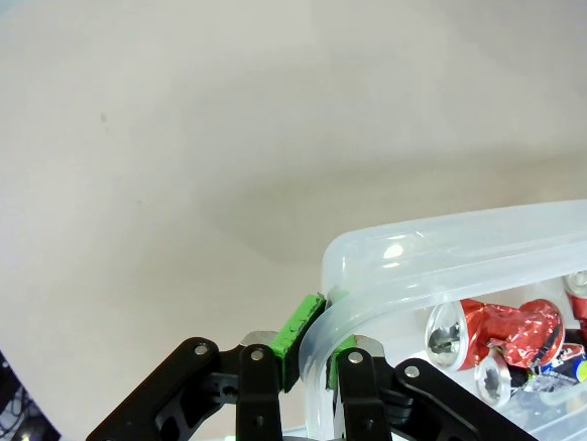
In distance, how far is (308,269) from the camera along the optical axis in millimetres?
364

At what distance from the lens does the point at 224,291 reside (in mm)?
368

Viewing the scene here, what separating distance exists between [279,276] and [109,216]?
0.185 metres

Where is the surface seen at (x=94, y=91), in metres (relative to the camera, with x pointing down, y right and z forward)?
(-0.125, -0.193, 0.303)

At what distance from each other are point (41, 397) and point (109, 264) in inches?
11.77

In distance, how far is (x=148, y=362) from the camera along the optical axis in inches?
15.57

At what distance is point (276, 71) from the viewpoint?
12.02 inches

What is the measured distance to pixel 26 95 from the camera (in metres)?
0.297

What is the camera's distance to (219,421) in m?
0.423

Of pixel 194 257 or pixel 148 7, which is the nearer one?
pixel 148 7

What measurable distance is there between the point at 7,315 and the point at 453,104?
59.5 cm

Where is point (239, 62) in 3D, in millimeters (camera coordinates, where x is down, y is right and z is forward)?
(-140, -48, 302)

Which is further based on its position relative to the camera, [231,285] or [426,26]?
[231,285]

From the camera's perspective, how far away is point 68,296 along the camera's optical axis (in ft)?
1.204

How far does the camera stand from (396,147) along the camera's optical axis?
12.96 inches

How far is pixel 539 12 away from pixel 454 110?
0.545 feet

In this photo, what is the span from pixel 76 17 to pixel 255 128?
22.2cm

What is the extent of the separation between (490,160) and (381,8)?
186mm

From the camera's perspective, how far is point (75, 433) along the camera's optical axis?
44.2 centimetres

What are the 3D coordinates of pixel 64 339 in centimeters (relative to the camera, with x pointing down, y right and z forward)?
(15.0, -29.4, 38.6)

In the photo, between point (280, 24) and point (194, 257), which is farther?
point (194, 257)
